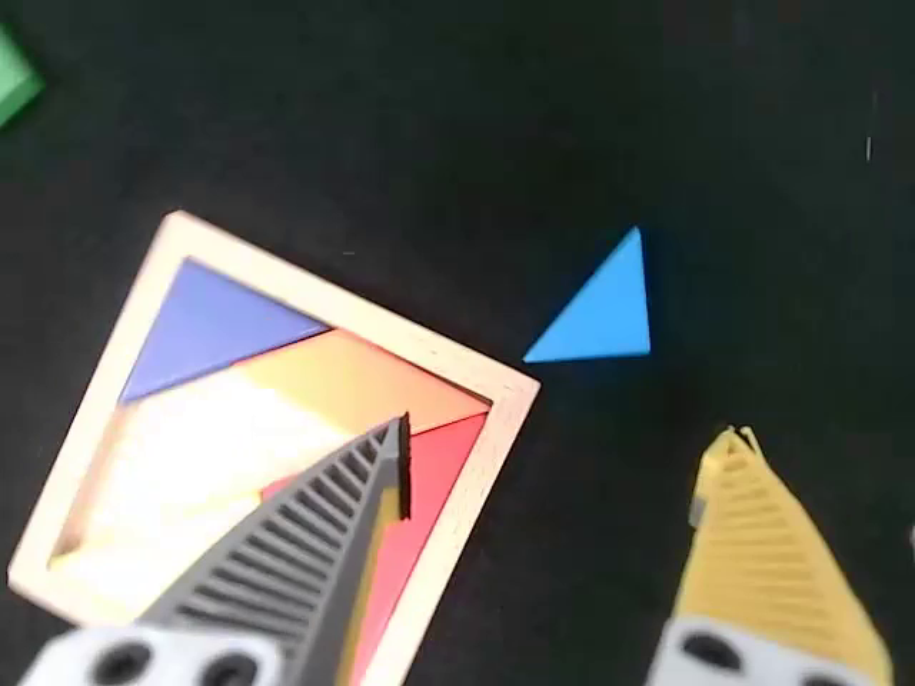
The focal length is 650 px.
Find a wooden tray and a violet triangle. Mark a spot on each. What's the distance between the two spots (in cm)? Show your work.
Wooden tray: at (358, 316), depth: about 18.7 cm
Violet triangle: at (200, 330), depth: about 19.5 cm
Gap across the image: about 4.8 cm
Depth gap = 19.5 - 18.7 = 0.8 cm
Distance = sqrt(gap across the image^2 + depth gap^2) = sqrt(4.8^2 + 0.8^2) = 4.9 cm
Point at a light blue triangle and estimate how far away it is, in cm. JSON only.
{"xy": [601, 307], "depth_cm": 18.4}
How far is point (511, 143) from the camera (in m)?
0.188
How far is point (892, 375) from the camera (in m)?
0.174
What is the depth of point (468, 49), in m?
0.191
